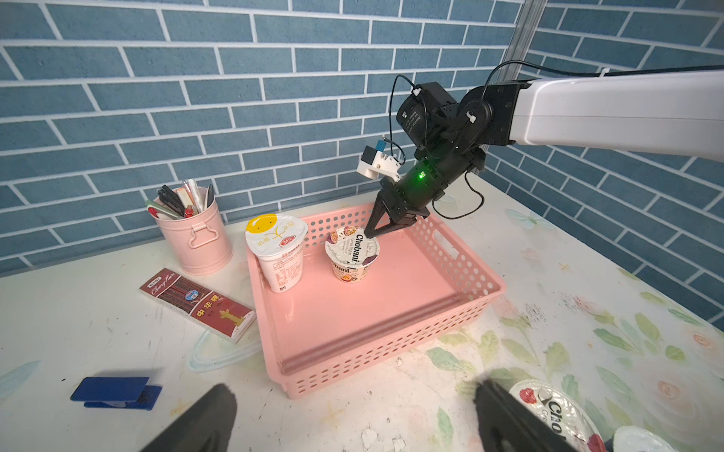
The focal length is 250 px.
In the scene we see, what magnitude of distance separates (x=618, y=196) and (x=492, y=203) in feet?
0.783

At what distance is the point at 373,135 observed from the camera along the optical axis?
0.616m

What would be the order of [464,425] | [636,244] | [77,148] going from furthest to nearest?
[636,244] > [77,148] > [464,425]

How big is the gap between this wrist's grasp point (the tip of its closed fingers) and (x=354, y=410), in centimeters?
26.5

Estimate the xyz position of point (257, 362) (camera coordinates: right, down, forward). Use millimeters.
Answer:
(-133, 156, 350)

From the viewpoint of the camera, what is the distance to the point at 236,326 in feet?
1.216

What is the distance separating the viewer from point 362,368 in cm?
34.2

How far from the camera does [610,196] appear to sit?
1.821ft

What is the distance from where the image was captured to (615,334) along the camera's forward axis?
417 millimetres

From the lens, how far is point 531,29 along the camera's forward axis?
1.961 feet

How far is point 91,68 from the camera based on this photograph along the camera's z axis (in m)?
0.360

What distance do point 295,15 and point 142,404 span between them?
1.870 feet

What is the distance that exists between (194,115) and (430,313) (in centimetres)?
51.5

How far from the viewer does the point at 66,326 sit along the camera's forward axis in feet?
1.220

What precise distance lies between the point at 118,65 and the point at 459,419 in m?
0.657

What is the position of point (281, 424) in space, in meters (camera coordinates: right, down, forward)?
(-0.085, 0.203, 0.301)

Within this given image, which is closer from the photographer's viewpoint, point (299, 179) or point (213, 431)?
point (213, 431)

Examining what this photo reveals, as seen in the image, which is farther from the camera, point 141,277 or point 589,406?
point 141,277

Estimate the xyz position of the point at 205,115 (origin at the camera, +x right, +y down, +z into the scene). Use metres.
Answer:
(-0.264, -0.211, 0.450)

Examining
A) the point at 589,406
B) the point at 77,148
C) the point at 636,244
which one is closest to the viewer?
the point at 589,406

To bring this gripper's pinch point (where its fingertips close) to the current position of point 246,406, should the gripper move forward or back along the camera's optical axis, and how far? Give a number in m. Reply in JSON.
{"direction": "forward", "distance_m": 0.217}

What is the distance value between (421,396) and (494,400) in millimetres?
294

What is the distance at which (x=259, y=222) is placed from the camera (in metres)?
0.401

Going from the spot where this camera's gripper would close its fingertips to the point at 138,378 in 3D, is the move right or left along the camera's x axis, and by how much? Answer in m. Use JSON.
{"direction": "left", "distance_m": 0.258}

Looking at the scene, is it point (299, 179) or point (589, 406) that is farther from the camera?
point (299, 179)

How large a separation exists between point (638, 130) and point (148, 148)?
64.7 cm

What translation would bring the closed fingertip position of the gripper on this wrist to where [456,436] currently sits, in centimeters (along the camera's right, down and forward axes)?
(12.4, 16.8, 20.8)
